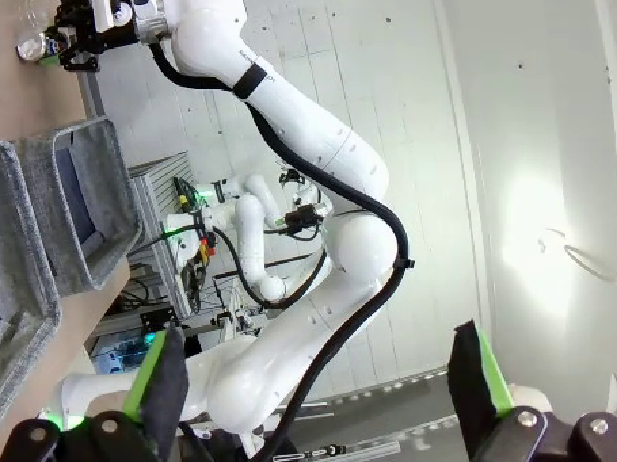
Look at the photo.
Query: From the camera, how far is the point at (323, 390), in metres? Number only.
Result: 4.07
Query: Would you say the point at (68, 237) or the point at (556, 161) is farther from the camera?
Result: point at (556, 161)
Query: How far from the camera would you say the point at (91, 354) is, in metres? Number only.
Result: 2.44
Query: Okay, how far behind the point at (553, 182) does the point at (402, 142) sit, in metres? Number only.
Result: 1.09
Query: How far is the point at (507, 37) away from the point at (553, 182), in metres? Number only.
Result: 0.88
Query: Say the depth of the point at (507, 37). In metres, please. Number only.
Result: 2.56
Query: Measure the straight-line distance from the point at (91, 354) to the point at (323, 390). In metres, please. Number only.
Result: 2.20
